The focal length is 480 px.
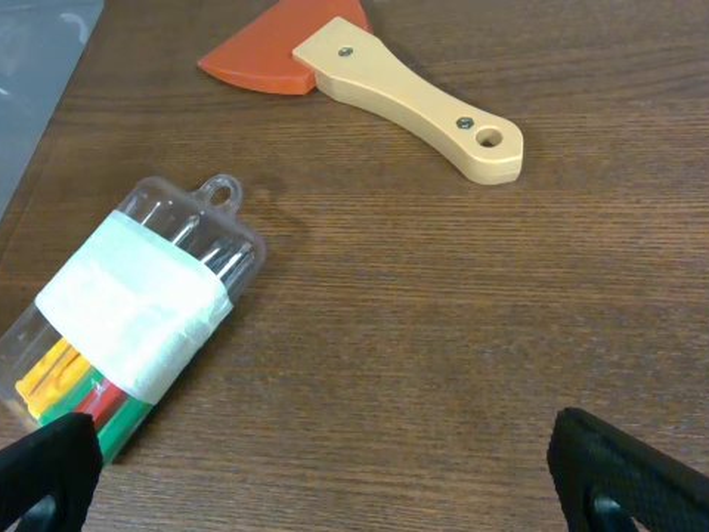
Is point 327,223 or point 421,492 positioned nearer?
point 421,492

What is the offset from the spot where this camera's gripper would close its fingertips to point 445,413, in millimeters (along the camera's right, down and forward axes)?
(38, 18, 77)

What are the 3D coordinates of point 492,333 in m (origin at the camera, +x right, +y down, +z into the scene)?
(0.051, 0.025, 0.182)

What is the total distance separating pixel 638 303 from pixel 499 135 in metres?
0.09

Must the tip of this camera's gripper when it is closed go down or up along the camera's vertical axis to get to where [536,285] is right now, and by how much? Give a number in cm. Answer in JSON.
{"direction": "up", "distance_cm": 2.6}

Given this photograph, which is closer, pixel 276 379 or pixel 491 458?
pixel 491 458

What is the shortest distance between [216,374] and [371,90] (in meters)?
0.14

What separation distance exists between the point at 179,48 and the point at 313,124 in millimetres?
114

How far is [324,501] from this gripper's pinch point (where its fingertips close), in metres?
0.08

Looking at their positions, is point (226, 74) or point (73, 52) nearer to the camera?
point (226, 74)

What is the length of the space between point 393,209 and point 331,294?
0.156 feet

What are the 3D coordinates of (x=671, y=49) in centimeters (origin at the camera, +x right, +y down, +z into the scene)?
(14.8, -10.1, 23.1)

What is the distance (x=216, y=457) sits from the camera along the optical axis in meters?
0.17

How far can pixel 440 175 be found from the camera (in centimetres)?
21.7

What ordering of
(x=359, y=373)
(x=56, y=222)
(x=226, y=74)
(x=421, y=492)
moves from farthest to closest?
(x=226, y=74)
(x=56, y=222)
(x=359, y=373)
(x=421, y=492)

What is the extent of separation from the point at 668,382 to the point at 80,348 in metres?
0.21

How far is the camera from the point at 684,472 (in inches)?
2.72

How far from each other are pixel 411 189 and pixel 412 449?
0.11 metres

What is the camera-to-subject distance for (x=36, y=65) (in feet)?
0.85

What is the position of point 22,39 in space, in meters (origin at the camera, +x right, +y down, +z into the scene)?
(-0.180, -0.123, 0.248)

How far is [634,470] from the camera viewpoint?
2.87 inches

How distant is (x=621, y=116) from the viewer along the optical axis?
0.717 feet

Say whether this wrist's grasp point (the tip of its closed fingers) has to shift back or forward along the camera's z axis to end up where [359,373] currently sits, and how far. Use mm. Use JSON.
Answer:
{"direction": "forward", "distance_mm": 87}

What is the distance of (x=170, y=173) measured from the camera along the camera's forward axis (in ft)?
0.79

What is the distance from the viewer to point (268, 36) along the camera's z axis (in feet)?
0.86

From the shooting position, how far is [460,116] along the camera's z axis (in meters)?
0.21

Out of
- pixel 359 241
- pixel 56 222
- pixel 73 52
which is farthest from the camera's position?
pixel 73 52
